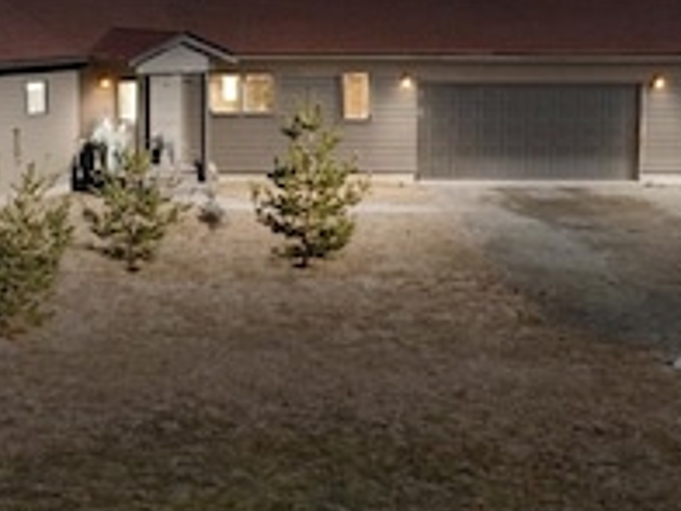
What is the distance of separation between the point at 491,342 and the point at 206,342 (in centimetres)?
379

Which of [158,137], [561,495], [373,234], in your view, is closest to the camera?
[561,495]

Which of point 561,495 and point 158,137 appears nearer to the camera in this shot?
point 561,495

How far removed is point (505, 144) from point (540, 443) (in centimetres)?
2062

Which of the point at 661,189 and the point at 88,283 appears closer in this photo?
the point at 88,283

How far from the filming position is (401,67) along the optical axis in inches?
1346

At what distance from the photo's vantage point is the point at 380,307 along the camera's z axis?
69.8 ft

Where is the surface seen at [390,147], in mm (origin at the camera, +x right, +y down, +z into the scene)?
(1185, -2593, 34593)

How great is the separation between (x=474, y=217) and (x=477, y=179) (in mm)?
5119

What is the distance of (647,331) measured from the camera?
20.0 meters

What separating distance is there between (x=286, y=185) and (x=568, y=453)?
10711 mm

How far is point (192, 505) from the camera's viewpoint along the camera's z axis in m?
12.8

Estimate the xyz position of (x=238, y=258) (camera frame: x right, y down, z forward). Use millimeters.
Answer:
(-1806, 56, 25075)

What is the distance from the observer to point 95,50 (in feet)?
107

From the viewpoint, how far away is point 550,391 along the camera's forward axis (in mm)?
16853

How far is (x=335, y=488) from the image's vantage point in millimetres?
13380

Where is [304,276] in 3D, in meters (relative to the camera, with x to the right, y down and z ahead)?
(-0.61, 0.34, 23.57)

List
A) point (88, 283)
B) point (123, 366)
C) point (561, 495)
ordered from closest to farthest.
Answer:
1. point (561, 495)
2. point (123, 366)
3. point (88, 283)

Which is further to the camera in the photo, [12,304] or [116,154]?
[116,154]

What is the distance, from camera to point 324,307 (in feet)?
69.7

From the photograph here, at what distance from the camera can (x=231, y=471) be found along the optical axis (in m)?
13.8

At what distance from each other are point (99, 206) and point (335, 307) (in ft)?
32.2

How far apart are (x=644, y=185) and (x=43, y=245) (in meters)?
19.0
